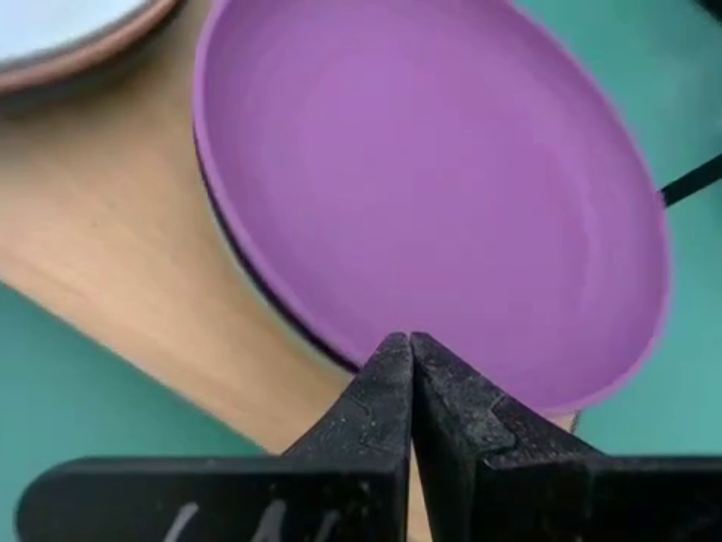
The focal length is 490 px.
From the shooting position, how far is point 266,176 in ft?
0.554

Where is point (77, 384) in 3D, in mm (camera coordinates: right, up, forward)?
(-106, -43, 183)

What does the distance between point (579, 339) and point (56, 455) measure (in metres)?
0.196

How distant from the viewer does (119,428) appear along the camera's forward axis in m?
0.182

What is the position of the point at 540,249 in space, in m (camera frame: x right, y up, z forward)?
(0.074, 0.009, 0.201)

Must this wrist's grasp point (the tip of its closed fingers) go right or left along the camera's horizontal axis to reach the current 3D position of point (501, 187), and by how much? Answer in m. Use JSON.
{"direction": "right", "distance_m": 0.048}

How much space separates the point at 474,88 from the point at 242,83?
0.104 metres

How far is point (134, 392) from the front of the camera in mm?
188

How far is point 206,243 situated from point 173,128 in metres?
0.048

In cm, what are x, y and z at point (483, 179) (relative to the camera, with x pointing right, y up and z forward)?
(5.2, 3.8, 20.5)

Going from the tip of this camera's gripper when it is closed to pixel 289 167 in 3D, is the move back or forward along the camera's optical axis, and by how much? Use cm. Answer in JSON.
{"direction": "forward", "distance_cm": 6.6}

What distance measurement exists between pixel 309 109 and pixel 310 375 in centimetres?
10.0

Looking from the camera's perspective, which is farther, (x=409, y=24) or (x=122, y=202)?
(x=409, y=24)

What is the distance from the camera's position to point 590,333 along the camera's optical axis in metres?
0.184

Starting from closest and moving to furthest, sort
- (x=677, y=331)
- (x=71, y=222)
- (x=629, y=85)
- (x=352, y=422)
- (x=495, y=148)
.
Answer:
(x=352, y=422)
(x=71, y=222)
(x=495, y=148)
(x=677, y=331)
(x=629, y=85)

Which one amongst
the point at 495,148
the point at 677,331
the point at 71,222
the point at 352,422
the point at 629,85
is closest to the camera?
the point at 352,422

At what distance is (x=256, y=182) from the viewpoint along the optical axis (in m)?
0.165

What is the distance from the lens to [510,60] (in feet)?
0.726

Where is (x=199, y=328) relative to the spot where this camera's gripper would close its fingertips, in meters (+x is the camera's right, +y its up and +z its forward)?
(-0.068, 0.000, 0.061)

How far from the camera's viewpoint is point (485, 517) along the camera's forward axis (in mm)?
59

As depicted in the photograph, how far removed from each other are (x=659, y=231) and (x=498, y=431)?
0.180m

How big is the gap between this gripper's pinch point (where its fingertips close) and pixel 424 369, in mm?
24

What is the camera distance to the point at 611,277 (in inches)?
7.84

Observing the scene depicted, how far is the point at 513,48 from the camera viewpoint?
221 mm

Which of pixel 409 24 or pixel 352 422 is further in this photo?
pixel 409 24

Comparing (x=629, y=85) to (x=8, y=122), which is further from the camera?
(x=629, y=85)
